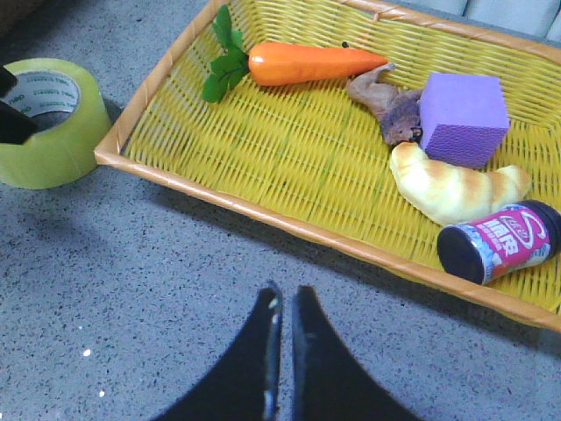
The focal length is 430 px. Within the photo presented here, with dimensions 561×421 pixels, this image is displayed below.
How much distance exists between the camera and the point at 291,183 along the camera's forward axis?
1.244ft

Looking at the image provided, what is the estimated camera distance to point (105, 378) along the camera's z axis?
28.8cm

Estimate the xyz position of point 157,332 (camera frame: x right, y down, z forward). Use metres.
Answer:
(-0.090, 0.093, 0.307)

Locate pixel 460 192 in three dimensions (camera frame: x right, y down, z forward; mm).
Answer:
(139, -7, 338)

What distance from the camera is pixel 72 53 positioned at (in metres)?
0.465

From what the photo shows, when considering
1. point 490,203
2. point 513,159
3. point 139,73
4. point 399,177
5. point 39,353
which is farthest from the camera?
point 139,73

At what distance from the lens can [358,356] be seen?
0.309 m

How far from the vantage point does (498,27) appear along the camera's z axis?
0.557m

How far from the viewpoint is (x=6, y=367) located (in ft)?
0.939

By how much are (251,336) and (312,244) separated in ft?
0.889

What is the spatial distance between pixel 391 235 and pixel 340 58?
187 millimetres

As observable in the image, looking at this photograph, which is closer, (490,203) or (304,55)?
(490,203)

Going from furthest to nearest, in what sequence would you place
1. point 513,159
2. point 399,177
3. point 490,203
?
point 513,159, point 399,177, point 490,203

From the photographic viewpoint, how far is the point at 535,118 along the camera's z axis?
0.436 metres

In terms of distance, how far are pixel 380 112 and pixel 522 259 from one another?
0.583 feet

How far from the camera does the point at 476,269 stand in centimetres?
30.0

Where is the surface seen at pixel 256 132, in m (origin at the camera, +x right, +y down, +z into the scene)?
(-0.026, -0.065, 0.409)

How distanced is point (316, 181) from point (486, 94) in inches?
6.44

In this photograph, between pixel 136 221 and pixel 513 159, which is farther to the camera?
pixel 513 159

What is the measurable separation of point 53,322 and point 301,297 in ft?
0.876

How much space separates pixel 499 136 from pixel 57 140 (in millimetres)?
357

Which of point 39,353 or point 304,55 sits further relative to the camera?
point 304,55

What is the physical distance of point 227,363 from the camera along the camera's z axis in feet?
0.256
